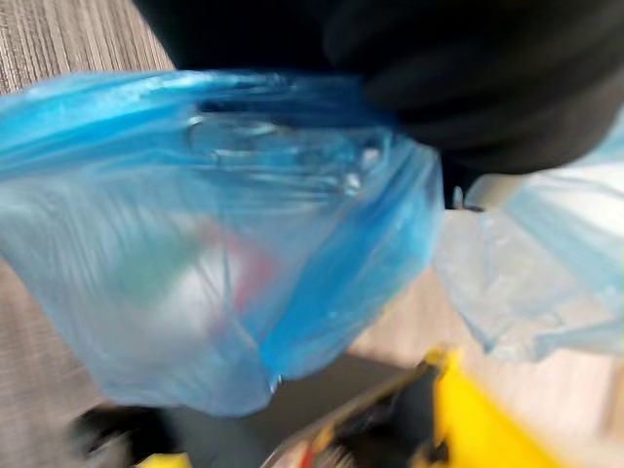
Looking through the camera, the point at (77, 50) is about 47.3 centimeters away.
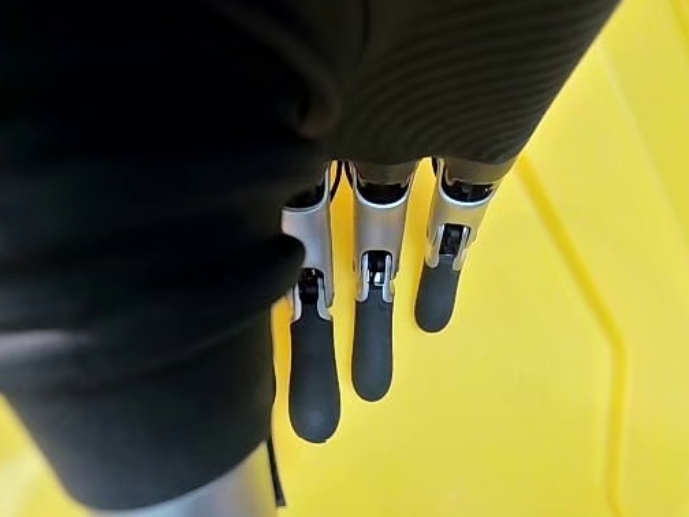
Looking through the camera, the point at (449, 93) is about 6.8 centimeters away.
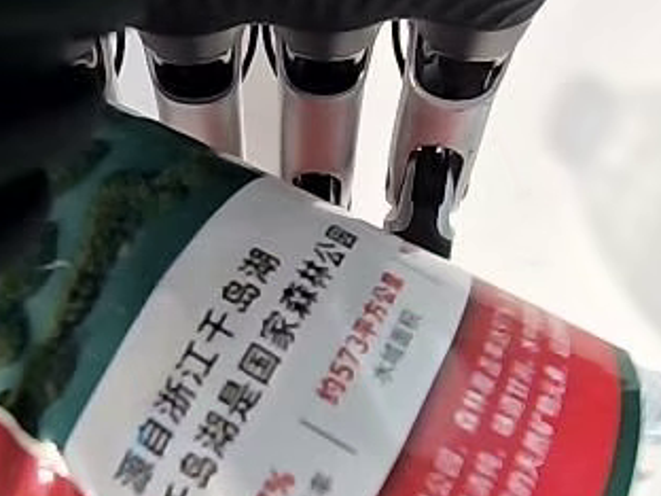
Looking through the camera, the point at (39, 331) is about 8.1 centimeters away.
